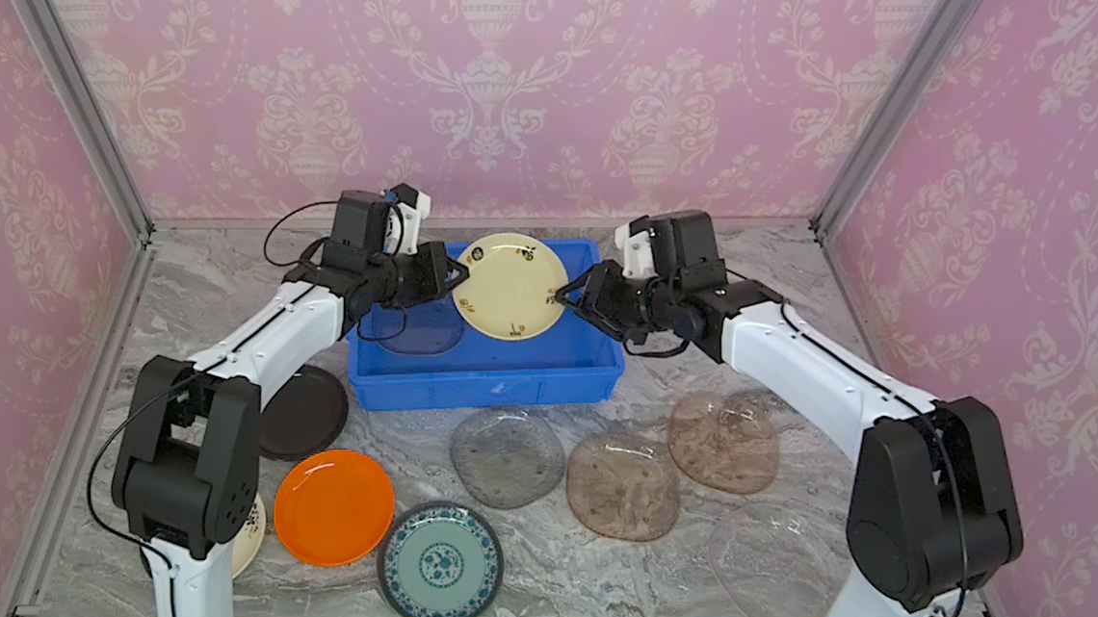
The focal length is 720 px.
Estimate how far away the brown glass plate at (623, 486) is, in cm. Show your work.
True size: about 15.4 cm
Edge pixels: (563, 486), (683, 486)
Apparent size = 683 - 563 = 120 px
Depth = focal length * true size / apparent size = 720 * 15.4 / 120 = 92.4 cm
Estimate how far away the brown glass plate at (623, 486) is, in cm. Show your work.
True size: about 15.3 cm
Edge pixels: (623, 428), (623, 543)
Apparent size = 543 - 428 = 115 px
Depth = focal length * true size / apparent size = 720 * 15.3 / 115 = 95.8 cm
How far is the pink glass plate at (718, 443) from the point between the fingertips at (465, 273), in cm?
41.7
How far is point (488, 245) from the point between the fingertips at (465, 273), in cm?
4.9
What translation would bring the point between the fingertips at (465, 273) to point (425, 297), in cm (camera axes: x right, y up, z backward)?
-5.1, -3.1, 9.0
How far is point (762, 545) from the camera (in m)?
0.89
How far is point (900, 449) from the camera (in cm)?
47.5
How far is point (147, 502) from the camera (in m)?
0.53
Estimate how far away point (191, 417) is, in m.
0.57
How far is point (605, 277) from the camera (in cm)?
81.6
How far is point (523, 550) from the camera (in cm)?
88.4
